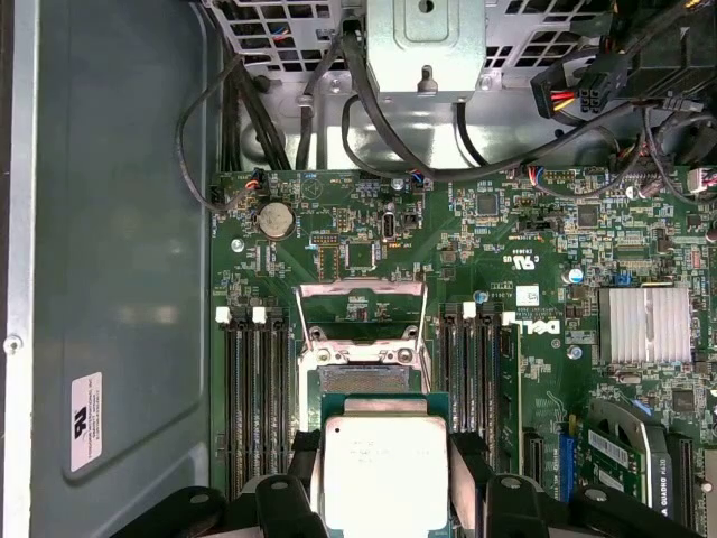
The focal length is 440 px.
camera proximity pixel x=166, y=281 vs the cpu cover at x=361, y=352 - Pixel x=166, y=281
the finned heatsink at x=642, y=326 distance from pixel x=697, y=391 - 2.1 inches
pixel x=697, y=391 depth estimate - 9.8 inches
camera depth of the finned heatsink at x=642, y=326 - 9.5 inches
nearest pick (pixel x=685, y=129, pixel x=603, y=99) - Pixel x=603, y=99
